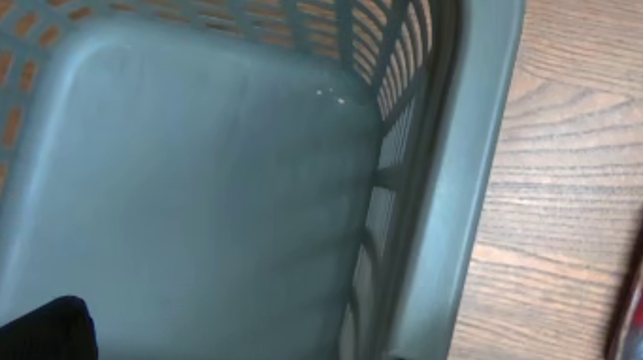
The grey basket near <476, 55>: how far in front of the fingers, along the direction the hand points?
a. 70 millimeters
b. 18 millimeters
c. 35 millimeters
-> a.
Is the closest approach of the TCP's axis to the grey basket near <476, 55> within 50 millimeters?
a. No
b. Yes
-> b.
